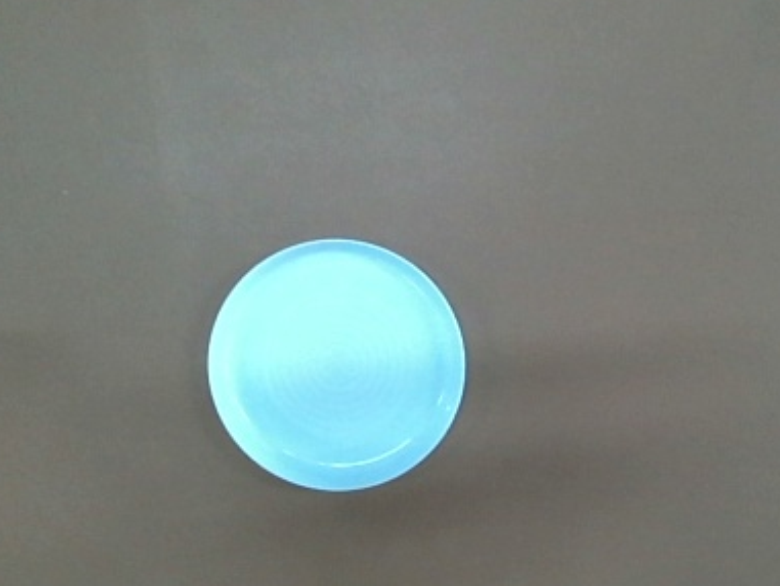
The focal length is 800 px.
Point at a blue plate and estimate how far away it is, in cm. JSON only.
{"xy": [336, 353], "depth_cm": 58.8}
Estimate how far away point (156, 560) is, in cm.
60.8
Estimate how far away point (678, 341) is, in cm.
60.5
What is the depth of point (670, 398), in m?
0.613
